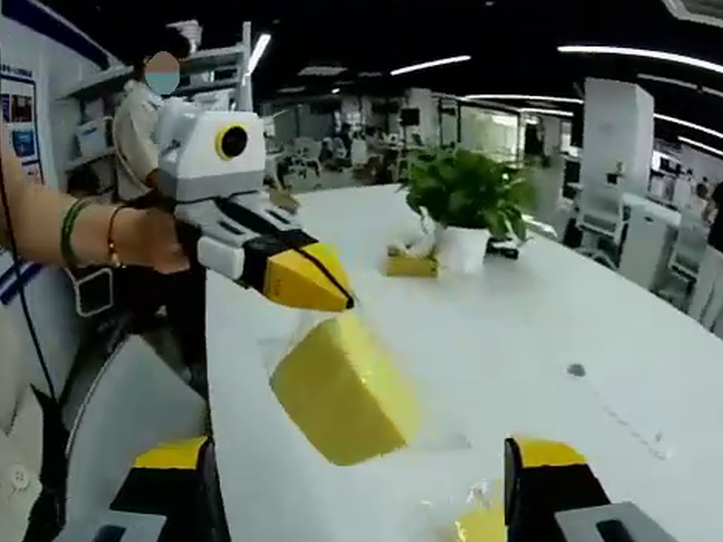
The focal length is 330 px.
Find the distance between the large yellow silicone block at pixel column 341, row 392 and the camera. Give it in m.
Somewhere near 0.184 meters.

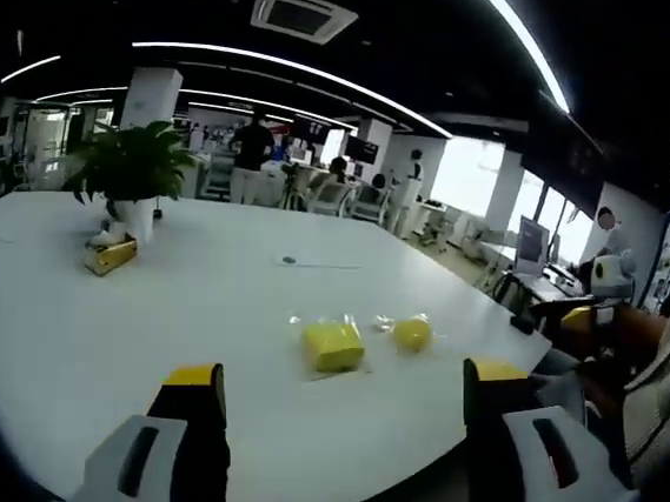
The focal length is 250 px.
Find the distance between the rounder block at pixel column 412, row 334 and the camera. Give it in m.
Somewhere near 0.447 meters.

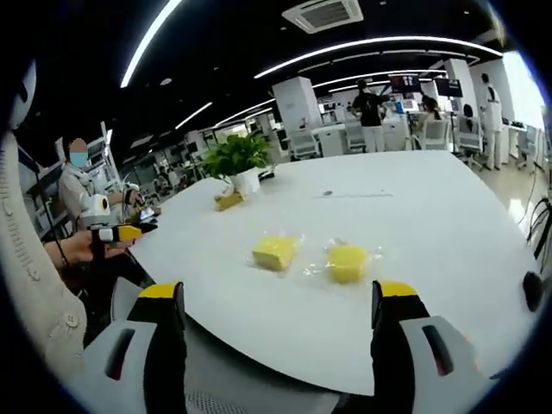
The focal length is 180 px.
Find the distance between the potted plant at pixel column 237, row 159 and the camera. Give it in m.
Somewhere near 0.838 meters.

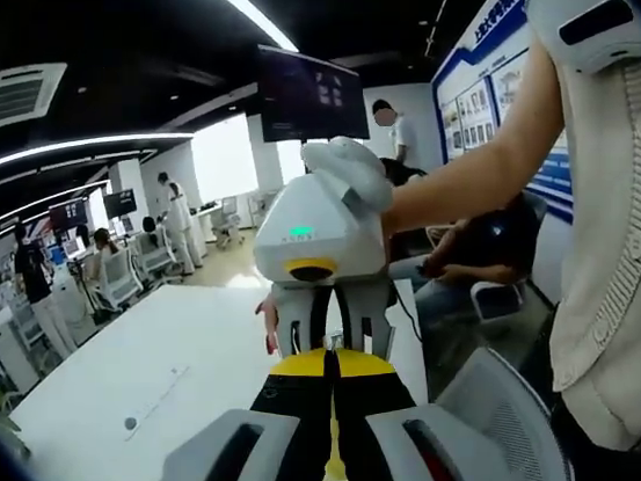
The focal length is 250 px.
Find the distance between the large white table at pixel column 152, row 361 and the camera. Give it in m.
Somewhere near 0.535 meters.

